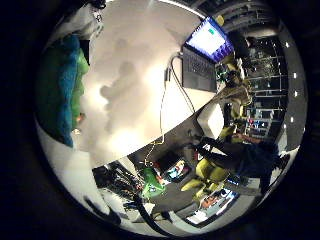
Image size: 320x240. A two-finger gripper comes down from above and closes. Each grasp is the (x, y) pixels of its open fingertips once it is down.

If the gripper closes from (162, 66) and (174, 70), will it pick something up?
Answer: No

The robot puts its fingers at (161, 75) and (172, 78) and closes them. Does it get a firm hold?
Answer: Yes

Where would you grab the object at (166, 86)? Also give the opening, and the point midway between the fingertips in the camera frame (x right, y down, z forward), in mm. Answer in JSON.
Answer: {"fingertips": [[160, 77], [173, 81]], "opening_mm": 67, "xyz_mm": [-12, -96, 334]}

